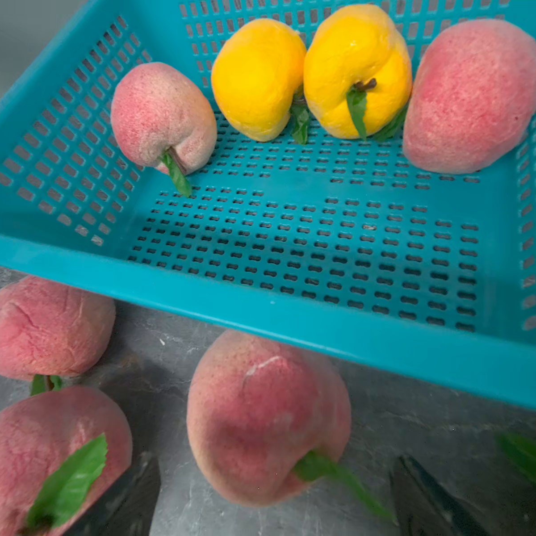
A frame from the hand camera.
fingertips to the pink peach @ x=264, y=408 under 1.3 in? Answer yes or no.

Yes

